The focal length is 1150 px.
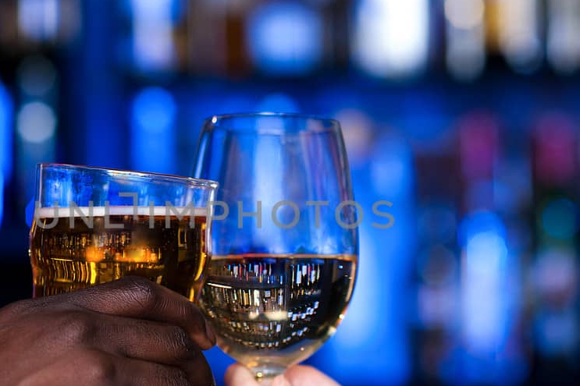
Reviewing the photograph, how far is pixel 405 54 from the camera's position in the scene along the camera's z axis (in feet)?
8.25

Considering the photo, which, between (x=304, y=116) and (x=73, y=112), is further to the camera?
(x=73, y=112)

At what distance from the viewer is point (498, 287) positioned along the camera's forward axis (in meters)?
2.52

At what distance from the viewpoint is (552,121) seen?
2.62 metres

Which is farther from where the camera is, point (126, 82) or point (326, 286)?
point (126, 82)

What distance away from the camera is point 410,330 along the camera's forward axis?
2547mm

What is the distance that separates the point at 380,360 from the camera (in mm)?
2604

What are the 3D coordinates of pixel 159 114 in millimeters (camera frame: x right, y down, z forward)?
(-299, -181, 2612)

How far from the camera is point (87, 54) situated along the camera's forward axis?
2.43 m

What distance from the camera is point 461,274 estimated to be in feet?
8.33

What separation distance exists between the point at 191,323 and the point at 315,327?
0.16 m

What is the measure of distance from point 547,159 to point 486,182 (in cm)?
14

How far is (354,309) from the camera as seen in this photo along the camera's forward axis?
102 inches

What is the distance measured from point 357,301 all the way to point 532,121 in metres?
0.57

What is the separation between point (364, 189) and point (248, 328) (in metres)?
1.66

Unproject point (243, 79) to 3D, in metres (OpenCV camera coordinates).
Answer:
(-0.10, -0.25, 2.47)

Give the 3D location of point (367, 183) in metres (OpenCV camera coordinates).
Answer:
(0.18, -0.02, 2.65)

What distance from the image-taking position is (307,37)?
2577 mm

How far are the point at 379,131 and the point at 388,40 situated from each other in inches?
9.8

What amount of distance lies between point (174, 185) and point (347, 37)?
1736 mm
